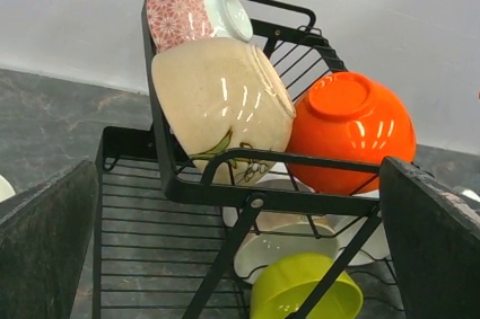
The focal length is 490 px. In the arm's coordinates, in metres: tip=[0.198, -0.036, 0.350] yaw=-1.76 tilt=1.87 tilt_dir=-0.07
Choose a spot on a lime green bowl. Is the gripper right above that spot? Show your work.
Lime green bowl: pixel (289, 277)
Where the gripper would land: below the image
Error right in the image ≈ 0.135 m
Error up in the image ≈ 0.176 m
Image right, in the arm's axes = (cos(yaw), sin(yaw)) = (cos(-1.76), sin(-1.76)) = (-0.188, -0.982)
Image up, in the arm's axes = (-sin(yaw), cos(yaw)) = (0.982, -0.188)
Move = error right × image right + error up × image up = 0.135 × (-0.188, -0.982) + 0.176 × (0.982, -0.188) = (0.147, -0.166) m
Target = tip + move = (0.198, -0.036) + (0.147, -0.166) = (0.345, -0.202) m
Distance to move = √(0.147² + (-0.166)²) = 0.222 m
Lined up (within 0.02 m)? 0.222 ≥ 0.02, so no
